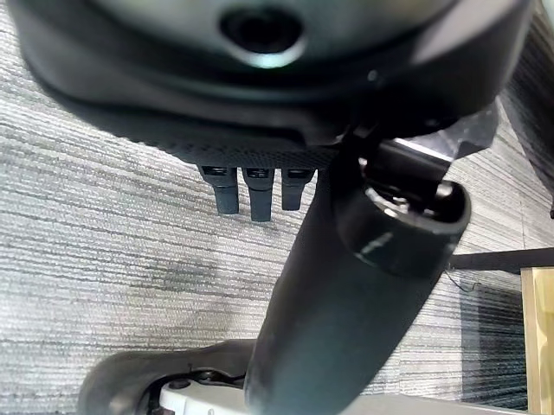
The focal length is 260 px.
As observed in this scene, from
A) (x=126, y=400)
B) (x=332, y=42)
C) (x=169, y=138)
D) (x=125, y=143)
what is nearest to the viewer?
(x=332, y=42)

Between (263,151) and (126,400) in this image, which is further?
(126,400)

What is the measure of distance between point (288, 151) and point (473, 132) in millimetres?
43

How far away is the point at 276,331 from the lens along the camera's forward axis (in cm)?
7.1

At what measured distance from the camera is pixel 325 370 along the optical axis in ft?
0.218

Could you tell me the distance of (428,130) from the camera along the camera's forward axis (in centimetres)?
5.6

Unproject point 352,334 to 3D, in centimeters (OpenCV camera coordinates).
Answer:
(1.4, 2.6, 6.0)

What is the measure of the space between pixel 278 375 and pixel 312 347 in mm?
18

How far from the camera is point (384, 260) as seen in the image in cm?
5.2

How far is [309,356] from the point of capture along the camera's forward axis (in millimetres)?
66

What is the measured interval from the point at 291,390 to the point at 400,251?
0.052 m

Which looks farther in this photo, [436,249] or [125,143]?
[125,143]

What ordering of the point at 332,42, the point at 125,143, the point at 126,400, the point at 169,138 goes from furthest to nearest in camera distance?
the point at 125,143, the point at 126,400, the point at 169,138, the point at 332,42

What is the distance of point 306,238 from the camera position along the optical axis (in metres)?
0.063

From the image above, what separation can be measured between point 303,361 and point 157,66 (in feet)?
0.233

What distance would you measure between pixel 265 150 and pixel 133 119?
0.030 m

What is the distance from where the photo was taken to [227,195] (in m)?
0.180

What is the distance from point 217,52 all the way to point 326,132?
2.6 cm

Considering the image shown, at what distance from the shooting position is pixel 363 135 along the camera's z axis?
0.059 meters

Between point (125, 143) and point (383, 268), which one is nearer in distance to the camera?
point (383, 268)

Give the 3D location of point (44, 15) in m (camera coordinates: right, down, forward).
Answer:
(-0.036, -0.030, 0.037)

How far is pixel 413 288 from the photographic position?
2.12 inches

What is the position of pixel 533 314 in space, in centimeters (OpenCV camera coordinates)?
(31.9, 12.6, 34.1)
